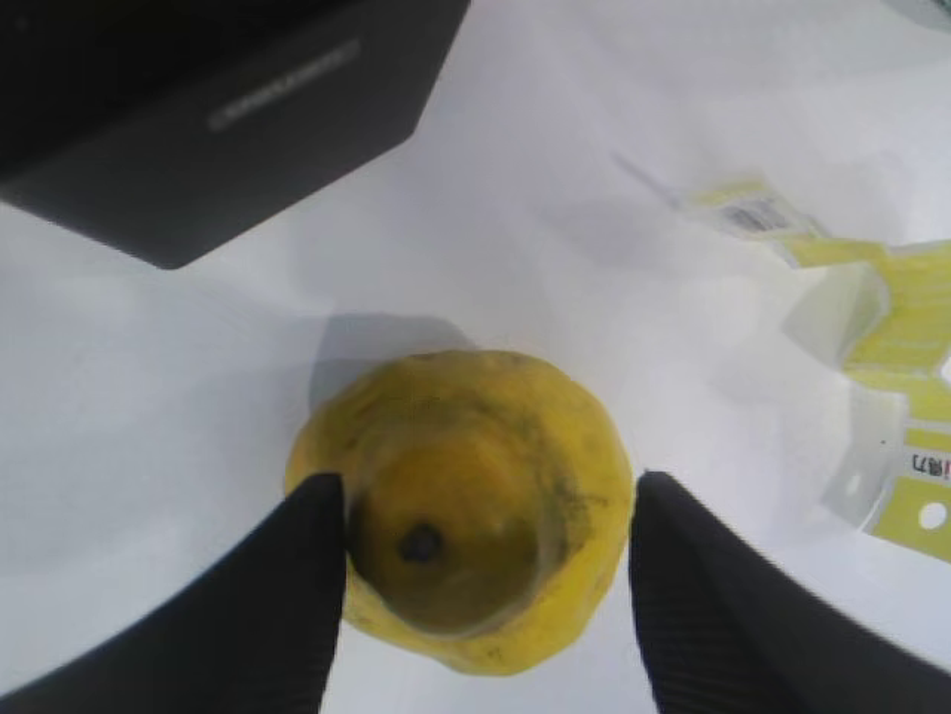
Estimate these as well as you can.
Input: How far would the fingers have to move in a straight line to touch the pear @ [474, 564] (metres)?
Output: around 0.017 m
